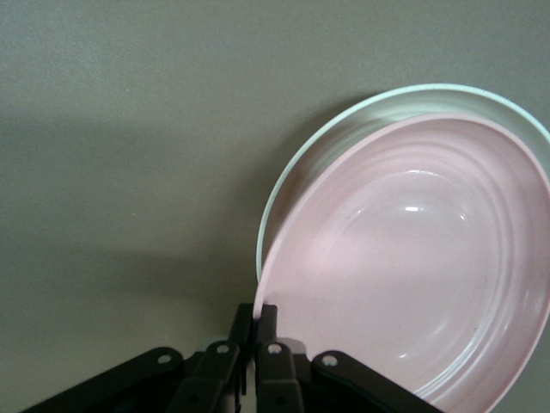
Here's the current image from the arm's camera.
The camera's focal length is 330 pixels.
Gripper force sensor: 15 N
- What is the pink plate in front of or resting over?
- The pink plate is over another round, pale-coloured dish.
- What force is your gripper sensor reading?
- 15 N
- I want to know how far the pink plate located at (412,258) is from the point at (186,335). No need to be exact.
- 157 mm
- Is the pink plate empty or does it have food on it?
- It is empty.
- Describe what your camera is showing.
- A black gripper is at the rim of a pink plate, which overlaps a pale, whitish round dish on a plain grey-beige surface.
